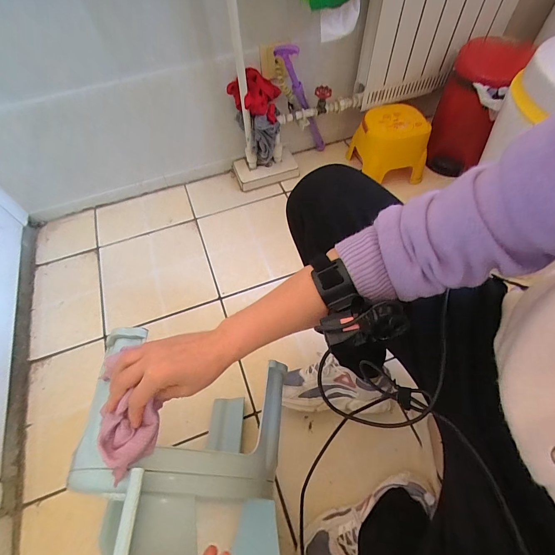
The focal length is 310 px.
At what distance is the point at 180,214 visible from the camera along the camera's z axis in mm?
1022

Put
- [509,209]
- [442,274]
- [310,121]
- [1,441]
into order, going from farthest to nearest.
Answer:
[310,121] > [1,441] > [442,274] > [509,209]

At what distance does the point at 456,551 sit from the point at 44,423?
82.7 centimetres

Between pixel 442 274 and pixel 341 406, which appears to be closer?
pixel 442 274

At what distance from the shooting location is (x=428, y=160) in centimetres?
106.7

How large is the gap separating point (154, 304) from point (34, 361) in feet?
1.049

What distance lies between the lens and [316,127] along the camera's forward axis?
3.448 ft

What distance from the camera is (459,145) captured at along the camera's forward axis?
1002 mm

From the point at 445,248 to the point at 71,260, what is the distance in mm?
1029

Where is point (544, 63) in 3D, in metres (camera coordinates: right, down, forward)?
(0.565, -0.452, 0.655)

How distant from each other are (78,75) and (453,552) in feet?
3.675

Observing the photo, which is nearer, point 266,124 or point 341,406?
point 341,406

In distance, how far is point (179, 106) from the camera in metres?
0.873

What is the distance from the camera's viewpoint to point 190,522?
34.6 cm

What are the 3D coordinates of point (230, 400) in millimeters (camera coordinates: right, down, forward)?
(-107, 281, 707)

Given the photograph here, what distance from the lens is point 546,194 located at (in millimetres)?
196

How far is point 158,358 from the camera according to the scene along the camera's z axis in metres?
0.333

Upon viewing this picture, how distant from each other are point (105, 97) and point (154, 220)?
13.88 inches

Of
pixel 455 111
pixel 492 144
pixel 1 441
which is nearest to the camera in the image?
pixel 1 441

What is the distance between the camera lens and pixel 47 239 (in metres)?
0.992

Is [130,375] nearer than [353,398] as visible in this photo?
Yes

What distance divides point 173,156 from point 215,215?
0.233m

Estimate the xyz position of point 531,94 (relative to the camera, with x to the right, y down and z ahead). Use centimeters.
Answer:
(57.3, -41.3, 70.1)
